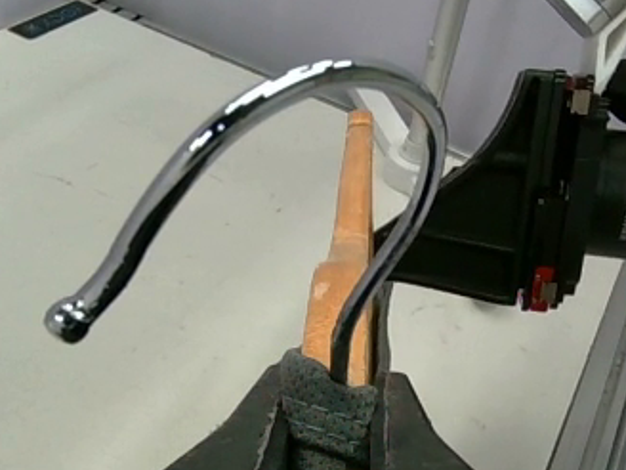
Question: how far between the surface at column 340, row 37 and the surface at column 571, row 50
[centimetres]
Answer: Approx. 25.9 centimetres.

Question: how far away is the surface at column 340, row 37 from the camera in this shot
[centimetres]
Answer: Approx. 87.3 centimetres.

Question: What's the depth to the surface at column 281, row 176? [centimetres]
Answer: Approx. 73.3 centimetres.

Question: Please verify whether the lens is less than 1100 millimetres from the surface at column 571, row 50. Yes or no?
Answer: Yes.

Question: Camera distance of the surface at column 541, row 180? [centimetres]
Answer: Approx. 30.6 centimetres.

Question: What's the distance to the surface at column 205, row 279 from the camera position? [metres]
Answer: Approx. 0.612 metres.

